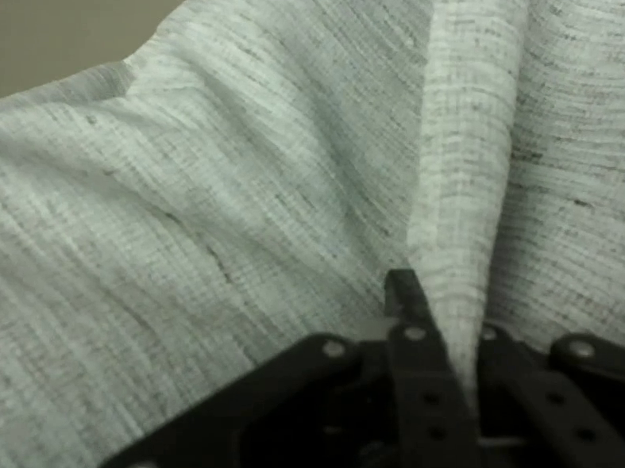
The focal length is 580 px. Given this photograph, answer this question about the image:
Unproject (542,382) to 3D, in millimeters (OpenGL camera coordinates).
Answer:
(40, -26, -103)

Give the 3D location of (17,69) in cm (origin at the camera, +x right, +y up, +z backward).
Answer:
(-75.1, 42.0, -147.6)

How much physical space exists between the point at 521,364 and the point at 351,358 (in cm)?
3.3

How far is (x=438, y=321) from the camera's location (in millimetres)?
135

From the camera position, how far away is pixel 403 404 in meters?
0.10

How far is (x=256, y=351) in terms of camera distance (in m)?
0.16

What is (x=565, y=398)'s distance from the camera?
9.8 cm

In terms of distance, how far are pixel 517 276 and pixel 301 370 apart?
3.13 inches

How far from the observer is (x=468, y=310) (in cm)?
13.7

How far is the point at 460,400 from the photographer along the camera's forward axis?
3.84 inches

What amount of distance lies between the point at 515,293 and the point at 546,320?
0.036 feet

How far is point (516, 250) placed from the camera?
167 millimetres

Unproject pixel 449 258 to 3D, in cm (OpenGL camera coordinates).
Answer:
(3.3, -0.6, -14.3)

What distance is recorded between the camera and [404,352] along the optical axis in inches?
4.71

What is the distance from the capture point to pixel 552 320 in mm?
154
